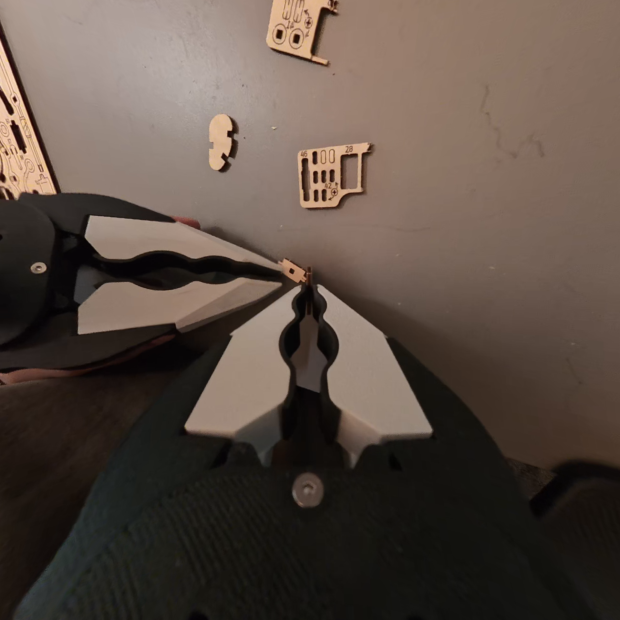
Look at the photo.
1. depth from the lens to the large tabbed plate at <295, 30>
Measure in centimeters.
~12.0 cm.
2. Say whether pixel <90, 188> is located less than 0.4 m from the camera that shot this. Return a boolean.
True
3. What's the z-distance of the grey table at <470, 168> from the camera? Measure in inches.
~4.7 in.
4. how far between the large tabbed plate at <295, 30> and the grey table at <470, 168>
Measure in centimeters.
~10.3 cm.
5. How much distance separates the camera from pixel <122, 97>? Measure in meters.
~0.163 m.
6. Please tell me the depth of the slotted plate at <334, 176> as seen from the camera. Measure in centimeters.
~13.9 cm.
